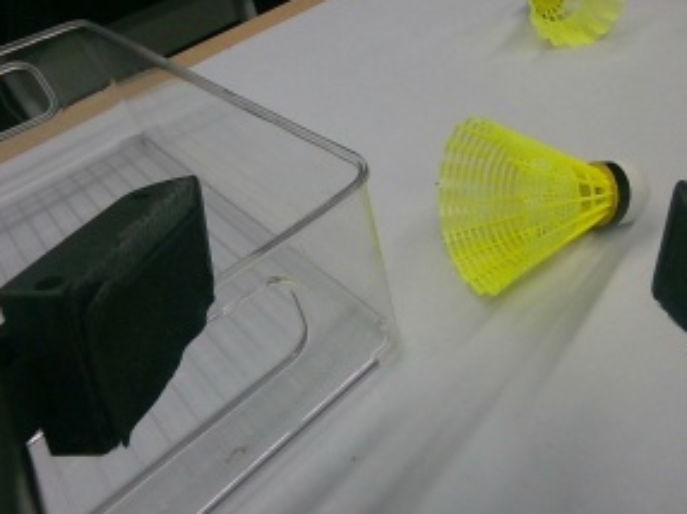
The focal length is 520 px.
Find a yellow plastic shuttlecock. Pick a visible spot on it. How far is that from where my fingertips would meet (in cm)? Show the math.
Where the fingertips would meet: at (422, 203), depth ≈ 10.8 cm
Yellow plastic shuttlecock: at (524, 195), depth ≈ 19.3 cm
Ahead = object depth − fingertip depth = 19.3 − 10.8 = 8.5 cm
Right of the fingertips ≈ 4.2 cm
Down from the fingertips ≈ -0.7 cm
Total distance = √(ahead² + right² + down²) = √(8.5² + 4.2² + (-0.7)²) = 9.5 cm
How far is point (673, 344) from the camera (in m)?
0.176
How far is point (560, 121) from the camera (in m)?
0.287
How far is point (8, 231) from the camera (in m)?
0.280
